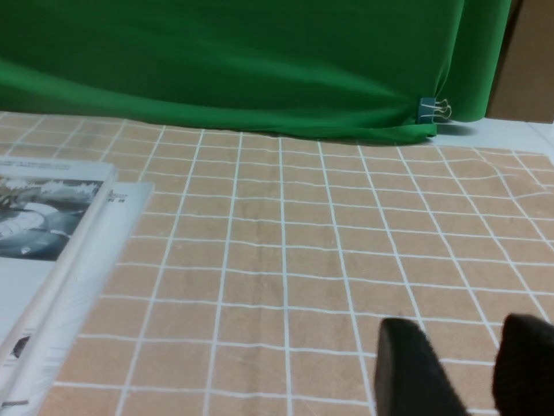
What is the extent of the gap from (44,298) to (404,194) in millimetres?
312

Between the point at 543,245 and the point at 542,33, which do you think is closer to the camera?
the point at 543,245

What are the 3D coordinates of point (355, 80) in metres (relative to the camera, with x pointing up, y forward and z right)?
(0.143, 0.594, 0.089)

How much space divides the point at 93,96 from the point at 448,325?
461mm

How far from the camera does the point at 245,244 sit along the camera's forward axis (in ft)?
1.286

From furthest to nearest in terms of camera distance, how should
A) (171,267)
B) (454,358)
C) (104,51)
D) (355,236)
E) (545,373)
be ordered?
(104,51) → (355,236) → (171,267) → (454,358) → (545,373)

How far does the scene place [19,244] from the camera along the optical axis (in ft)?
1.123

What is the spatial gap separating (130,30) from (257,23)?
5.41 inches

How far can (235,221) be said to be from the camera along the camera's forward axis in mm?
420

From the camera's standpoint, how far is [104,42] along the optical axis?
57.6cm

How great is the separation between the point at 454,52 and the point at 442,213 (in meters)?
0.240

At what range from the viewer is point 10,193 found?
0.393m

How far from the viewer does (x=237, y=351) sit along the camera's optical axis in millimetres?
301

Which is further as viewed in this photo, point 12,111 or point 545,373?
point 12,111

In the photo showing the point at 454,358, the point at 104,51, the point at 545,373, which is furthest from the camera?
the point at 104,51

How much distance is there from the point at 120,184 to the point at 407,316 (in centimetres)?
26.6

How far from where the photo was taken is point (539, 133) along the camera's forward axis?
2.038 ft

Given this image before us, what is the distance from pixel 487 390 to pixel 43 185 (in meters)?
0.340

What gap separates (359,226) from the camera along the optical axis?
1.394ft

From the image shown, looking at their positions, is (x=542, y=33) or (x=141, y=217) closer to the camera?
(x=141, y=217)

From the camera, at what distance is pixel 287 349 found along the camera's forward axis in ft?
0.997

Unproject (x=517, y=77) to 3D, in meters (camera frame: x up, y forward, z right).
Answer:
(0.155, 0.634, 0.286)

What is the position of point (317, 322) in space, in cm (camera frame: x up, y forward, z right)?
(-7.1, 32.4, 2.5)
